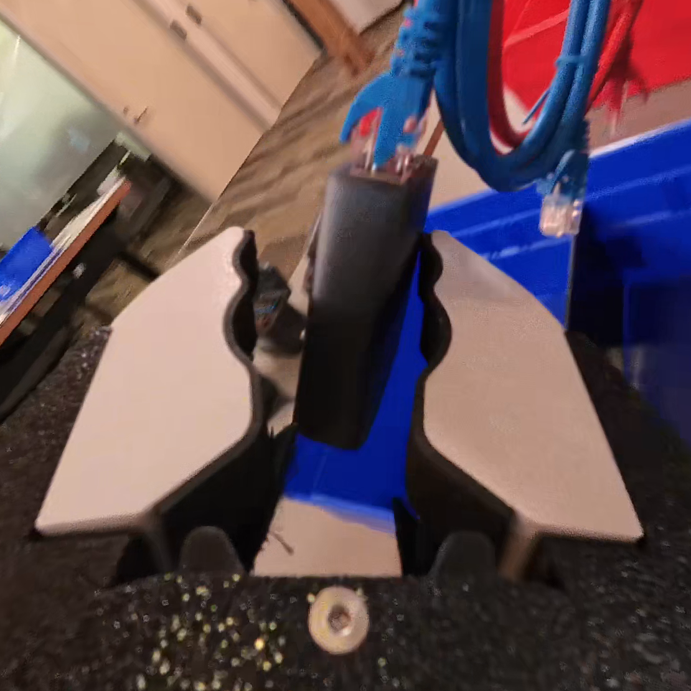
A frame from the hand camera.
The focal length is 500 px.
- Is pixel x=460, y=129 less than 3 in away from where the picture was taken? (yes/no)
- no
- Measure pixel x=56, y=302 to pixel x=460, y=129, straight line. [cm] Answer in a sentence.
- Pixel x=460, y=129 lies at a distance from pixel x=56, y=302 of about 165 cm.
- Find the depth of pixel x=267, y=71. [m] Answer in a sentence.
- Along the camera's viewing axis, pixel x=267, y=71 is 4.54 m out.
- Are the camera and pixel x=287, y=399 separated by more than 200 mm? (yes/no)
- yes
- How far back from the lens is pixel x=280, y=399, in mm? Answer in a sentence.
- Relative to the camera, pixel x=280, y=399 sits at a depth of 540 mm.
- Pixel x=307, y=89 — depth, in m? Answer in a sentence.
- From where the picture was taken, pixel x=307, y=89 is about 4.46 m away.
